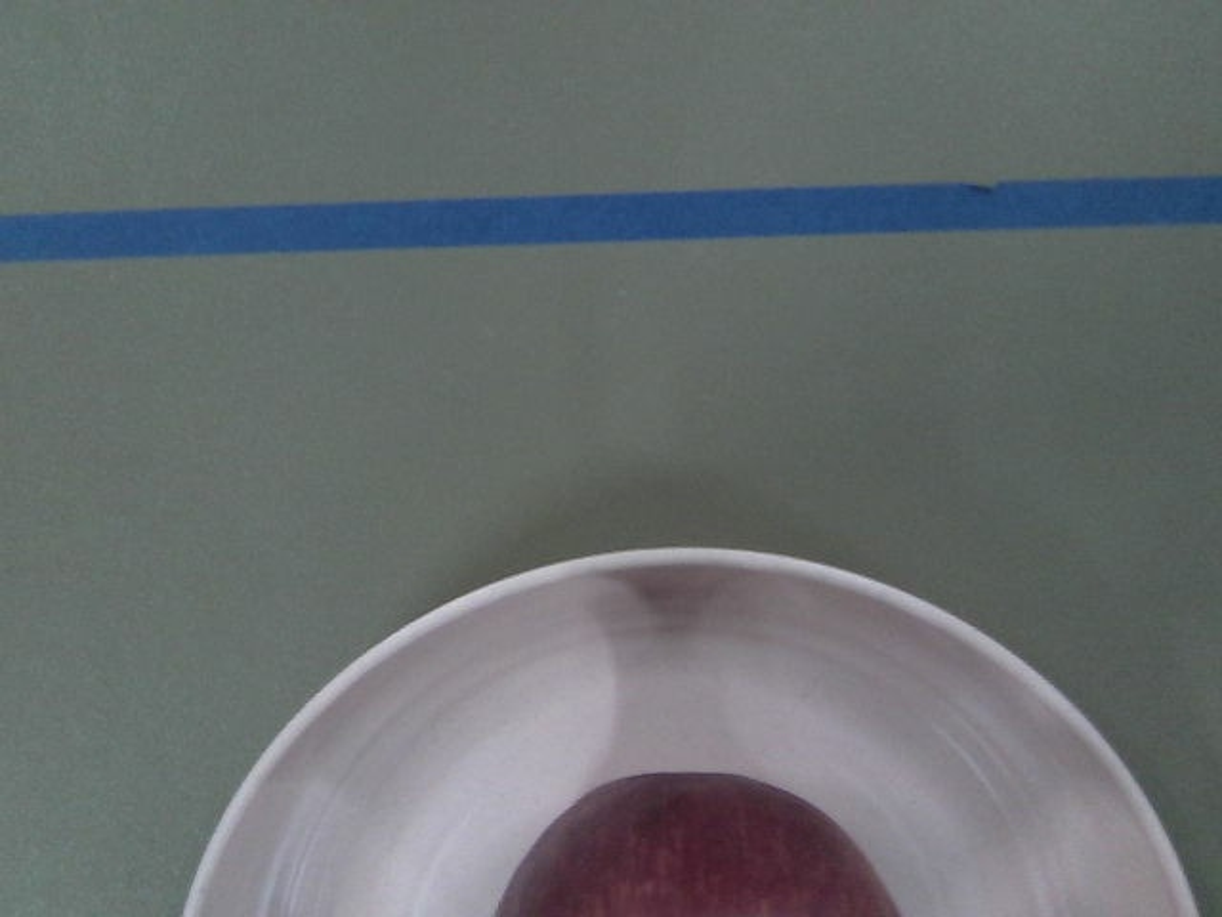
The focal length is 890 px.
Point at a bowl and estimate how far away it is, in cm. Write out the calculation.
Position in the image: (799, 677)
Opposite edges: (281, 732), (1096, 732)
Apparent size = 1096 - 281 = 815 px
True size ≈ 15.2 cm
Distance = focal length * true size / apparent size = 890 * 15.2 / 815 = 16.6 cm
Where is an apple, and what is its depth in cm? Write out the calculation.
Position in the image: (655, 845)
Opposite edges: (535, 845), (854, 845)
Apparent size = 854 - 535 = 319 px
True size ≈ 6.0 cm
Distance = focal length * true size / apparent size = 890 * 6.0 / 319 = 16.7 cm
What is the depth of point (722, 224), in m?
0.187
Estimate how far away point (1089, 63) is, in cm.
18.4
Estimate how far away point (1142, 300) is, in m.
0.187
